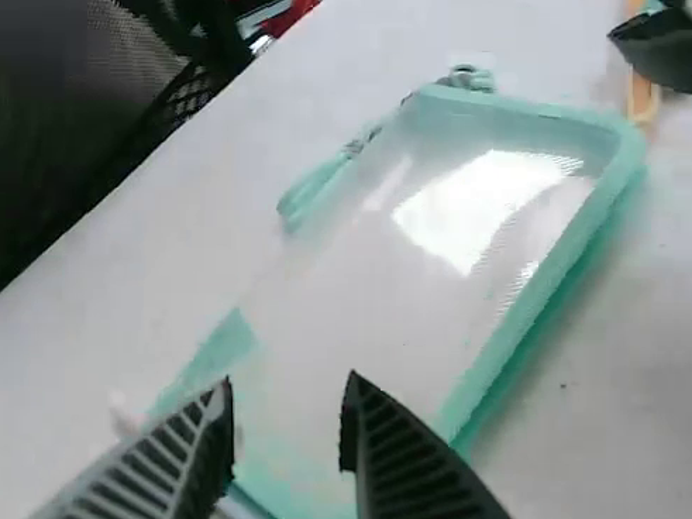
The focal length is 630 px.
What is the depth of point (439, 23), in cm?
40.6
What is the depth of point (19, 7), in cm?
57.4
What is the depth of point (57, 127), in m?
0.638
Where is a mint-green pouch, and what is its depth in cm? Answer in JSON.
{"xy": [439, 231], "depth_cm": 30.0}
